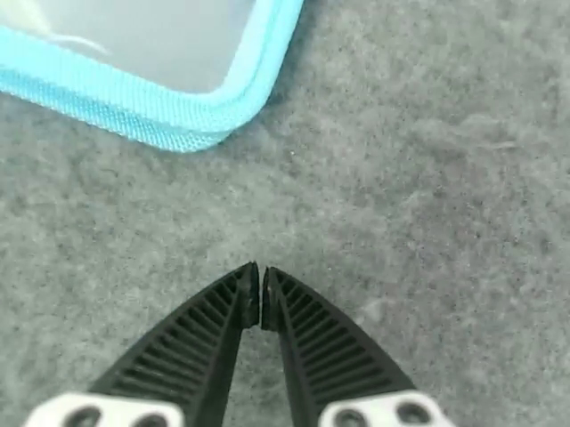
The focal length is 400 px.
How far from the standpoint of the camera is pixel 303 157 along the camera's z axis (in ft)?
0.469

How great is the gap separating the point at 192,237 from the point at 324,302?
52 millimetres

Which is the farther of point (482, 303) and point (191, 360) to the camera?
point (482, 303)

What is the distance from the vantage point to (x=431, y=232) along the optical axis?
148 mm

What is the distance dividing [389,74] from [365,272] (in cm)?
7.5

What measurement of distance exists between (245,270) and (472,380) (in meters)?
0.093

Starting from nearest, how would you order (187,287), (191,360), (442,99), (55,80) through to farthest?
(191,360)
(55,80)
(187,287)
(442,99)

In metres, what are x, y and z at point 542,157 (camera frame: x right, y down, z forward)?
(0.098, -0.022, 0.158)

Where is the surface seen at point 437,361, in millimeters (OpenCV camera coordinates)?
(52, 53, 144)

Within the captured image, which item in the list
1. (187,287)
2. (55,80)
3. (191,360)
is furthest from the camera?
(187,287)

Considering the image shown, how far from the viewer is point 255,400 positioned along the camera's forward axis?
0.133 meters

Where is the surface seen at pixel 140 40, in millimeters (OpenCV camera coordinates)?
(-52, -59, 137)

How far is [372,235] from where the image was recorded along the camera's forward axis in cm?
14.4

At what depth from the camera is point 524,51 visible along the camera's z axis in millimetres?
161

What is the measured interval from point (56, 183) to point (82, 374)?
6.1 cm

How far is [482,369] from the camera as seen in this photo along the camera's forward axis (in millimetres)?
147

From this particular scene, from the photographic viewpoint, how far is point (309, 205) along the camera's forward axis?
142 millimetres

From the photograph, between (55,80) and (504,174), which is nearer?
(55,80)

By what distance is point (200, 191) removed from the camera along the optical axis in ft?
0.447

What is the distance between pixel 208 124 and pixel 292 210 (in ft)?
0.139

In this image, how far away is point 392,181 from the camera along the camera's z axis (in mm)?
147

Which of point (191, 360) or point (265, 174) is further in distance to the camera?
point (265, 174)

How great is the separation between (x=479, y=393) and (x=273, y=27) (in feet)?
0.480
